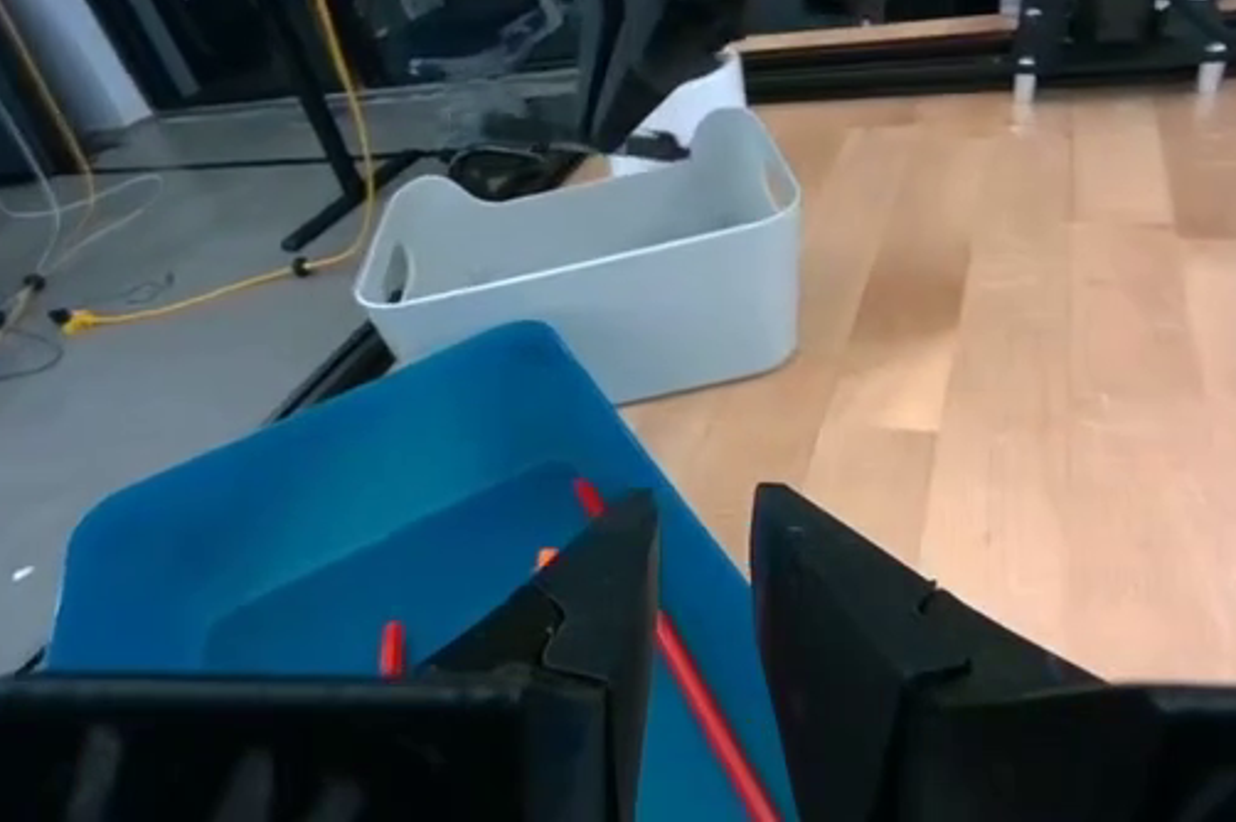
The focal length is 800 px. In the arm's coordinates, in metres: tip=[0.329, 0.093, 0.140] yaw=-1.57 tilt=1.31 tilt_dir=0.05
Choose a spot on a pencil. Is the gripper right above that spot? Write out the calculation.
Pencil: at (700, 700)
Where the gripper would land: below the image
Error right in the image: about -0.018 m
Error up in the image: about 0.066 m
Image right, in the arm's axes = (cos(yaw), sin(yaw)) = (cos(-1.57), sin(-1.57)) = (0.001, -1.000)
Image up, in the arm's axes = (-sin(yaw), cos(yaw)) = (1.000, 0.001)
Move = error right * image right + error up * image up = -0.018 * (0.001, -1.000) + 0.066 * (1.000, 0.001) = (0.066, 0.018) m
New position = tip + move = (0.329, 0.093) + (0.066, 0.018) = (0.395, 0.111) m
Distance to move = sqrt(0.066^2 + 0.018^2) = 0.068 m
Lined up (within 0.02 m)? 0.068 >= 0.02, so no
